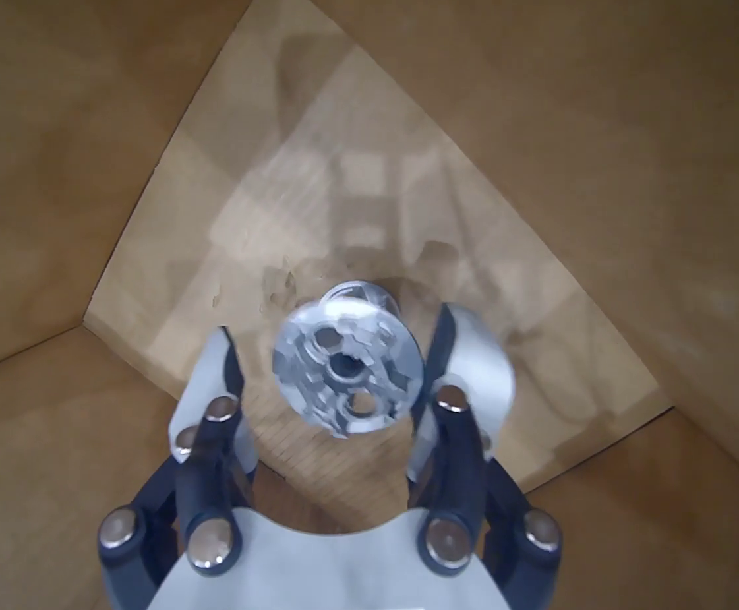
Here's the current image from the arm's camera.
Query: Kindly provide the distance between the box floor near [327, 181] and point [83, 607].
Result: 0.214m
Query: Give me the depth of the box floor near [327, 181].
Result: 0.157m
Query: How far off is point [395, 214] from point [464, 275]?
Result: 0.047m
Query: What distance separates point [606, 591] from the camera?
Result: 0.148m
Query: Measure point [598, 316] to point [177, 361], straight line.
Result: 0.248m
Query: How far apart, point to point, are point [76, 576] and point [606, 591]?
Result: 0.242m
